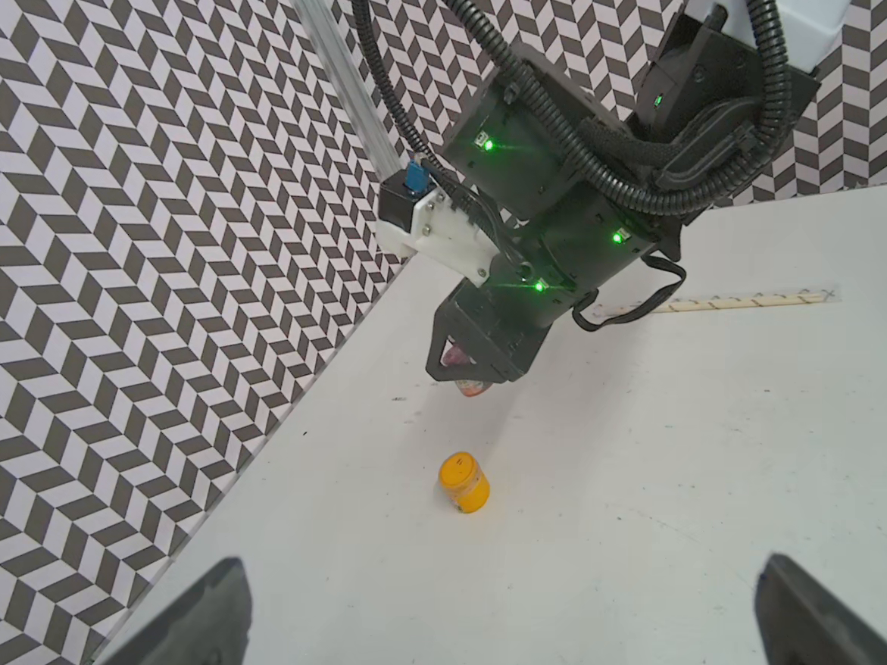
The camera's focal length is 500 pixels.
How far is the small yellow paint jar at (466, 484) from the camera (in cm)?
38.8
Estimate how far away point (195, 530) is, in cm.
54.3
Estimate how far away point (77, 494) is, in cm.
46.2
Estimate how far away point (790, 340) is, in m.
0.425
